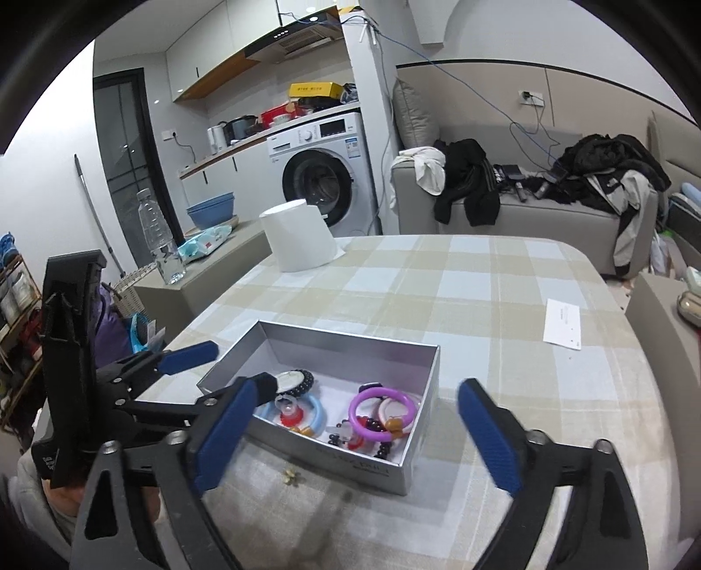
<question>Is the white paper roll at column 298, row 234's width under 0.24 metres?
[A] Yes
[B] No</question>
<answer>[A] Yes</answer>
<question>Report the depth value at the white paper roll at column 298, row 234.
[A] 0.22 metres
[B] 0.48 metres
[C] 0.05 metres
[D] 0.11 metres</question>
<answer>[B] 0.48 metres</answer>
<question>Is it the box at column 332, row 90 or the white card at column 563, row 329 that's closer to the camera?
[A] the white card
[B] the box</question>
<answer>[A] the white card</answer>
